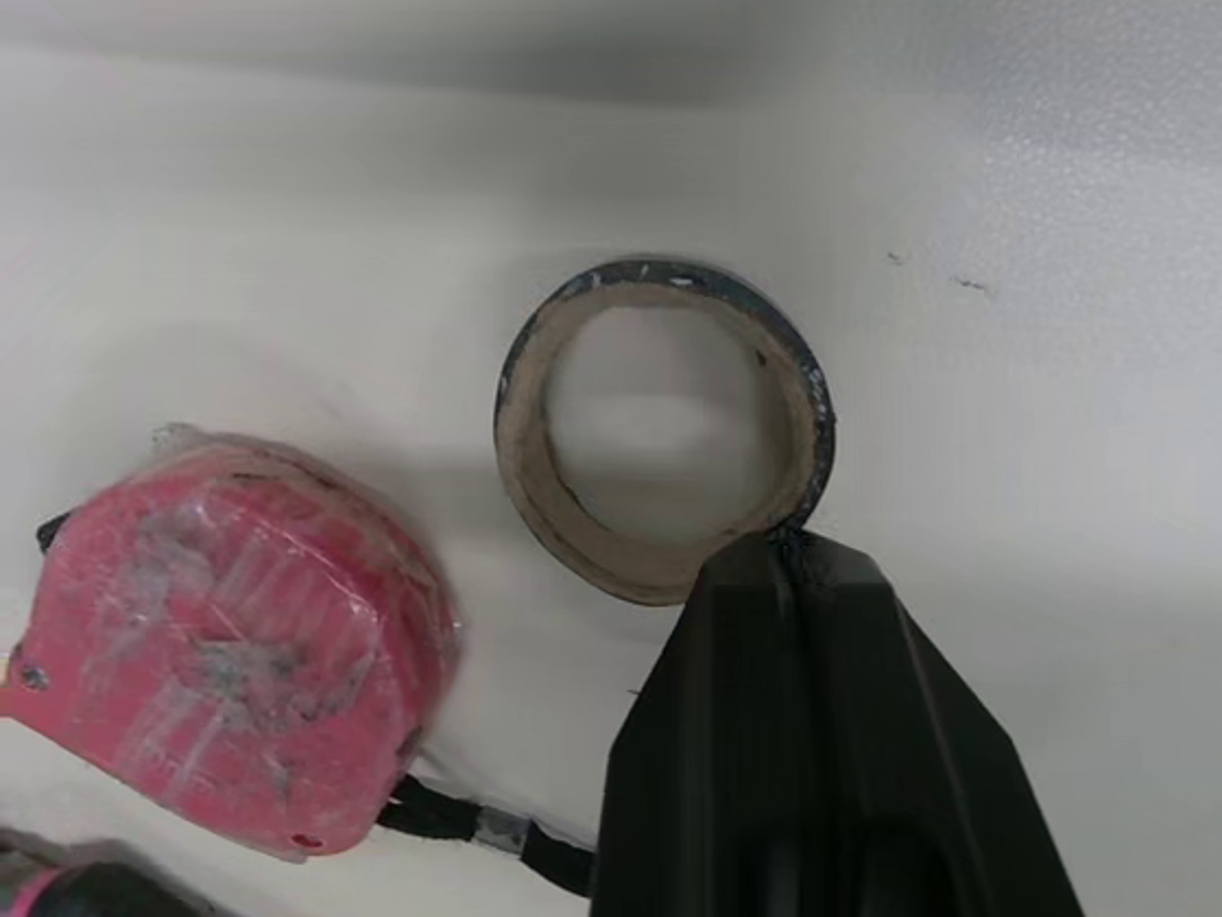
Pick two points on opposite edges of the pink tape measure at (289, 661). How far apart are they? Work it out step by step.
True size ≈ 5.3 cm
Edges: (57, 534), (419, 732)
Apparent size = √((419 − 57)² + (732 − 534)²) = 413 px
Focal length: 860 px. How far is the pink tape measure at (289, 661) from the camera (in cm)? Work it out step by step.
Distance from the camera = focal length × true size / apparent size = 860 × 5.3 / 413 = 11.0 cm
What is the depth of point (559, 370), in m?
0.11
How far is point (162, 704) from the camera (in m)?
0.11
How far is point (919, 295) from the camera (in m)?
0.10
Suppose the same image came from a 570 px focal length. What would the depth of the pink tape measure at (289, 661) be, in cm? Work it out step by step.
Distance from the camera = focal length × true size / apparent size = 570 × 5.3 / 413 = 7.3 cm
